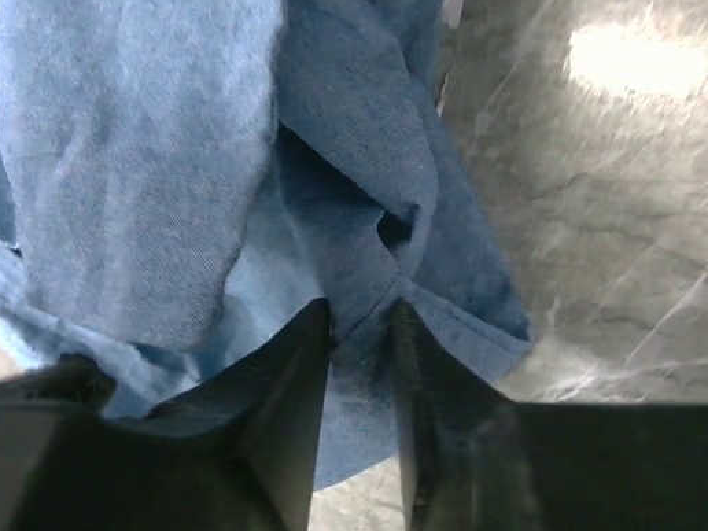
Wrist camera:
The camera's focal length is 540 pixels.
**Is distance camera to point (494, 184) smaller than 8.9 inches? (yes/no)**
yes

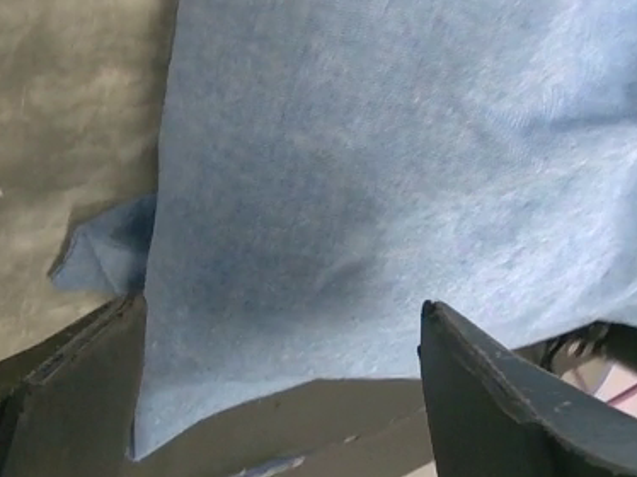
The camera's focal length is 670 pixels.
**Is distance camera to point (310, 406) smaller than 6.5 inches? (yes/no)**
no

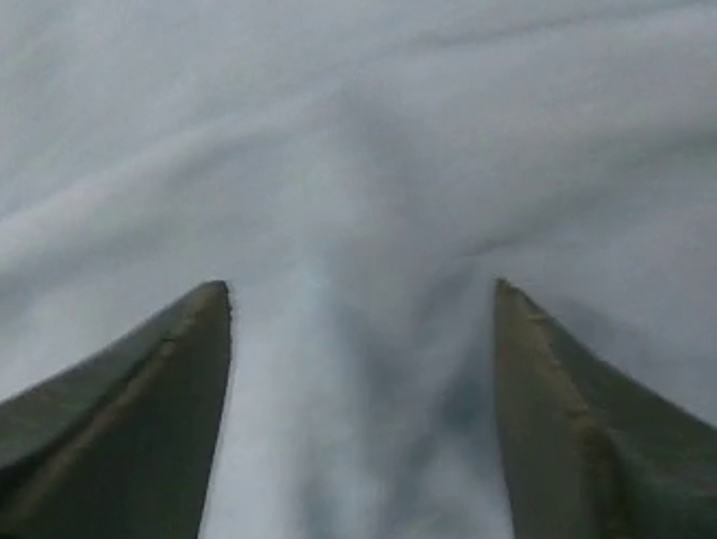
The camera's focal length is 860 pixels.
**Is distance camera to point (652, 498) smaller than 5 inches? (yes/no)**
yes

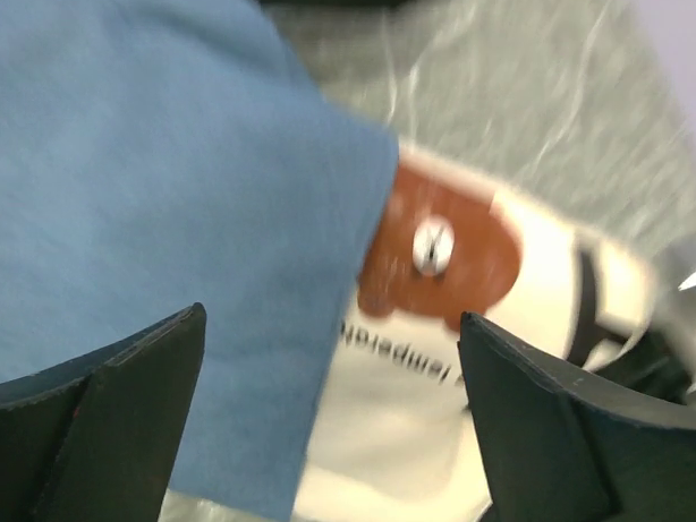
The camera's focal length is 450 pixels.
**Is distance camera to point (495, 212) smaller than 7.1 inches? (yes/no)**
no

